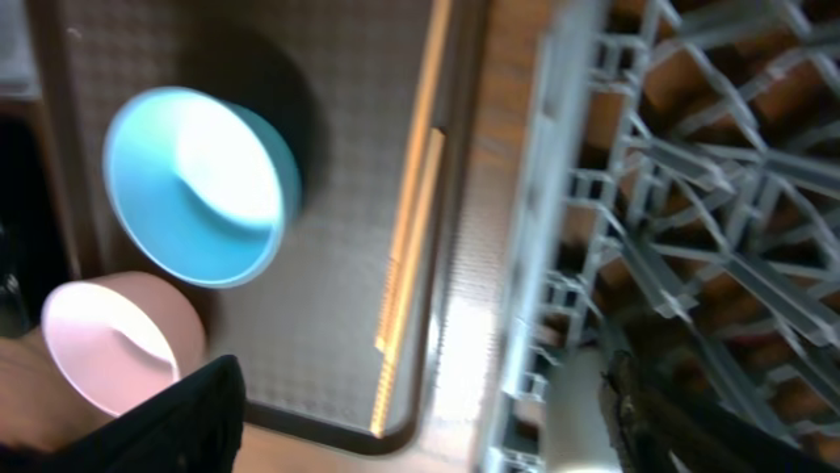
Could you tell me the width of the light blue bowl @ (x=202, y=178)? Use a full sentence.

Width-wise, the light blue bowl @ (x=202, y=178) comes in at 125 mm.

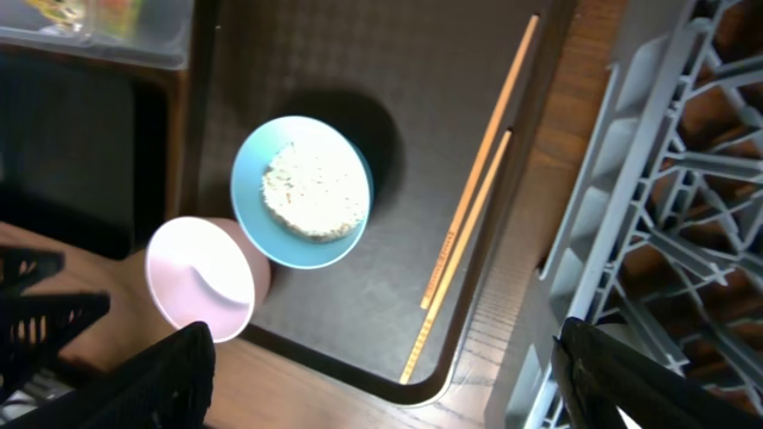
Could you tell me the width of the rice @ (x=316, y=196)? Use a full sentence.

Width-wise, the rice @ (x=316, y=196) comes in at 96 mm.

